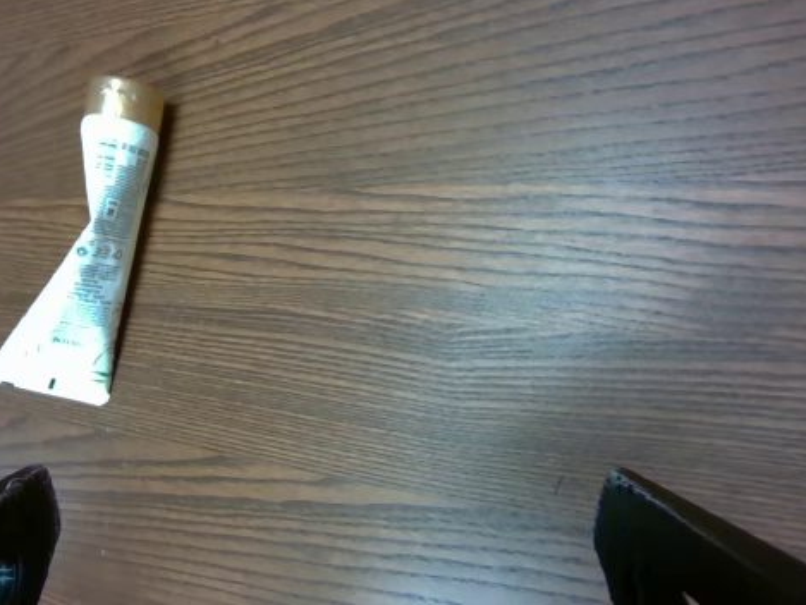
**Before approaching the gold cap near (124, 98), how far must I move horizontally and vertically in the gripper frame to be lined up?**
12 centimeters left, 4 centimeters up

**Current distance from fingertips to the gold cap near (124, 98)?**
31 centimeters

